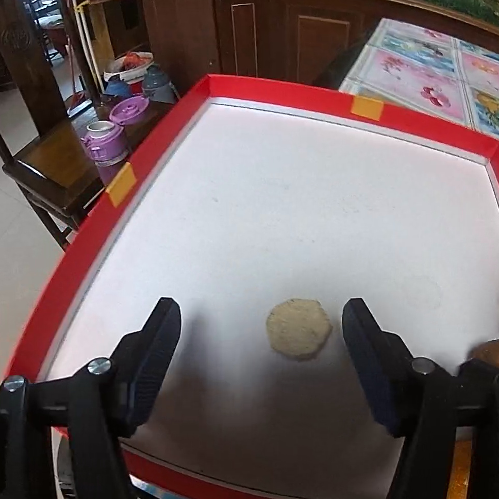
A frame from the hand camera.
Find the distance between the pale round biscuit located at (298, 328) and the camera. Approx. 0.126 m.
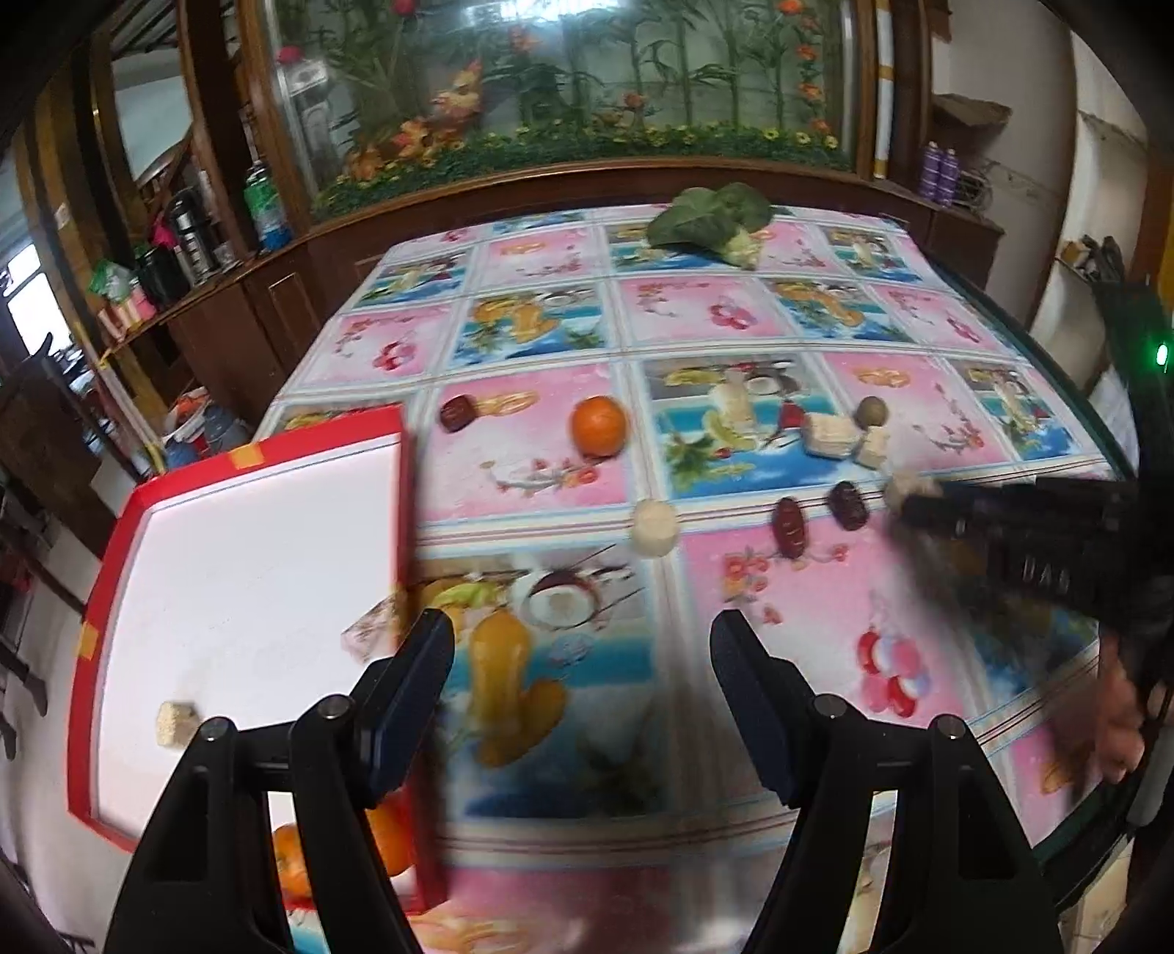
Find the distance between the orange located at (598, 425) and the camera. Approx. 0.239 m.
